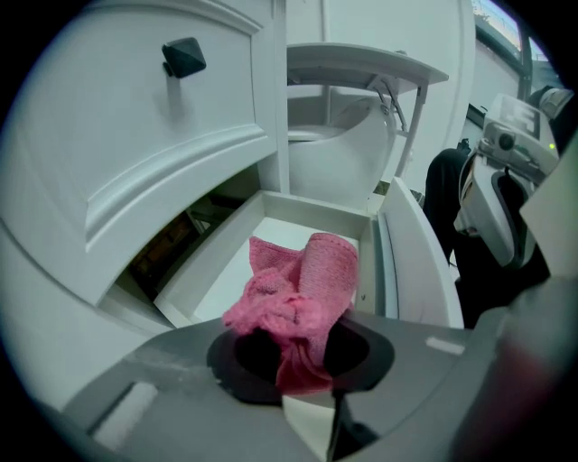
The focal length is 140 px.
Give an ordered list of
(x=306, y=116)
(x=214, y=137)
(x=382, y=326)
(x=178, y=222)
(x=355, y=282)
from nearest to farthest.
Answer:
(x=382, y=326)
(x=355, y=282)
(x=214, y=137)
(x=178, y=222)
(x=306, y=116)

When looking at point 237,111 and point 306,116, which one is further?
point 306,116

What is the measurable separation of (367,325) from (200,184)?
164mm

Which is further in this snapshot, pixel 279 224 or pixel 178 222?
pixel 178 222

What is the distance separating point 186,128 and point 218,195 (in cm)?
30.4

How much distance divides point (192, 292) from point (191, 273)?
0.095 feet

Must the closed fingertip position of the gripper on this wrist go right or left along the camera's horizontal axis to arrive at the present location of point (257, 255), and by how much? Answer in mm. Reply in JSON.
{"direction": "left", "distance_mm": 37}

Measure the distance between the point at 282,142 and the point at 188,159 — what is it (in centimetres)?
18.5

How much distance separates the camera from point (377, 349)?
41 millimetres

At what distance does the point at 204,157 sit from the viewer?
10.0cm

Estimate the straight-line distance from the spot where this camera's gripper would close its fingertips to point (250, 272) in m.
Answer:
0.122

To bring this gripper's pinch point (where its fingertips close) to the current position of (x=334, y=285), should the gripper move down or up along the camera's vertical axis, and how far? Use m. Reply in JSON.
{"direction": "up", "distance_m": 0.023}

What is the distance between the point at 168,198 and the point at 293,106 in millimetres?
1123

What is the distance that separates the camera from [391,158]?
786 millimetres

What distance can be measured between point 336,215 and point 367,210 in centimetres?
73.7

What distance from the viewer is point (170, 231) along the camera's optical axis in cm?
44.1

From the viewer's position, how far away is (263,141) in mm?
171

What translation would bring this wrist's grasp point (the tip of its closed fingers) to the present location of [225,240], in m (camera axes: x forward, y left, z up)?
(0.091, 0.112, 0.043)

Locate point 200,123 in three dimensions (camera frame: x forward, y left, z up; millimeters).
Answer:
(85, 78, 95)

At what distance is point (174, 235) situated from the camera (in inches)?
18.14

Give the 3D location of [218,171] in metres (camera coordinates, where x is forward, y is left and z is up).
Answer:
(0.120, 0.074, 0.063)

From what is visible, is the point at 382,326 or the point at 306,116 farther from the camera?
the point at 306,116

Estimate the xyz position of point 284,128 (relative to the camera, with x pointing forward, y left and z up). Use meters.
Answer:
(0.212, 0.014, 0.193)

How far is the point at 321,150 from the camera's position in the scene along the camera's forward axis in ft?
1.532

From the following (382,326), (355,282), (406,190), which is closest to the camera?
(382,326)

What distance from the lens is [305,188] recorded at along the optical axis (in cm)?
57.8

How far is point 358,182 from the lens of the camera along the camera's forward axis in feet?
1.831
